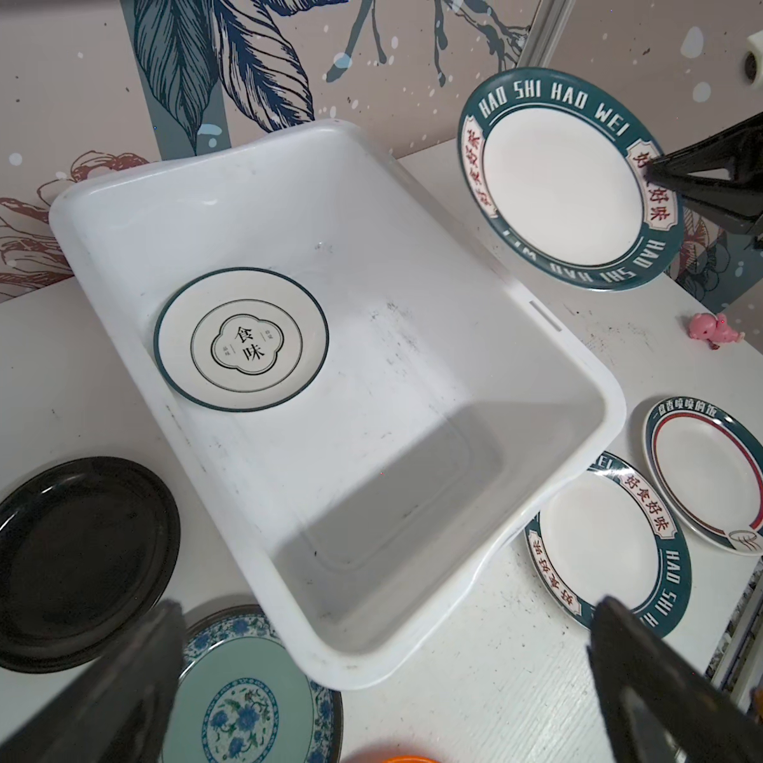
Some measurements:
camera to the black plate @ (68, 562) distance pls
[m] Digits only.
0.346
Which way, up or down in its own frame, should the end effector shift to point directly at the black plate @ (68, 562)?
down
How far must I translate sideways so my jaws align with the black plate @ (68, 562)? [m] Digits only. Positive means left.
0.253
